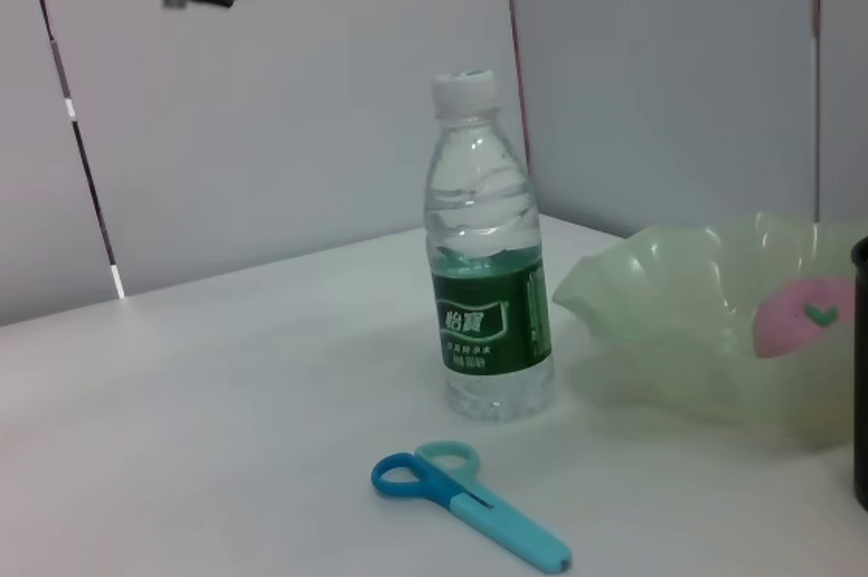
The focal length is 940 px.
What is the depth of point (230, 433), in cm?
52.2
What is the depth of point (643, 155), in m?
0.77
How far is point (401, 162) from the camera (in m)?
0.90
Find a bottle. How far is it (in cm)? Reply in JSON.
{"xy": [482, 211], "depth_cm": 45.9}
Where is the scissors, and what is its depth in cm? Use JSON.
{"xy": [454, 489], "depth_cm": 42.3}
